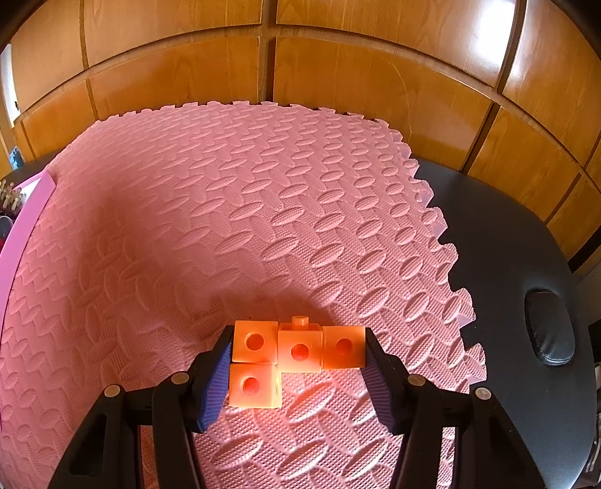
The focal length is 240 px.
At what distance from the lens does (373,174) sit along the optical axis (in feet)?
0.77

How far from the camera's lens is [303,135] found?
0.897 feet

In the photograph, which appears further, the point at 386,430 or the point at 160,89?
the point at 160,89

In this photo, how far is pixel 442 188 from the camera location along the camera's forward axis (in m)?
0.27

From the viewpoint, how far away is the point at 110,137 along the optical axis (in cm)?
26.7

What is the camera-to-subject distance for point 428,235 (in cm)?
19.0

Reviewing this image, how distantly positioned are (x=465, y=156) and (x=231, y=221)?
0.44 m

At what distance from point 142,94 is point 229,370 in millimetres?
484

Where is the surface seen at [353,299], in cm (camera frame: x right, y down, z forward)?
(3.2, 3.3, 14.4)

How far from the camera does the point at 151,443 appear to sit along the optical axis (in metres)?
0.07

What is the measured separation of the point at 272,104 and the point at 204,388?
0.39 meters

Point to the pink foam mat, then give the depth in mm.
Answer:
(223, 227), 169 mm

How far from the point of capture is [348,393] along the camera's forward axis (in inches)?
4.22

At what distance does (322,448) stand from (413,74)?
0.45m

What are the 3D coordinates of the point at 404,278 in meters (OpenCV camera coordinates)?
(0.073, 0.023, 0.159)

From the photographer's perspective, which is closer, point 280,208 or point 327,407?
point 327,407

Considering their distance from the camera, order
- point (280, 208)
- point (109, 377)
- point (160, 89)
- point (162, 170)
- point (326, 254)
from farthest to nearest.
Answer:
point (160, 89) → point (162, 170) → point (280, 208) → point (326, 254) → point (109, 377)

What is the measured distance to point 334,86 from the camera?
12.66 inches
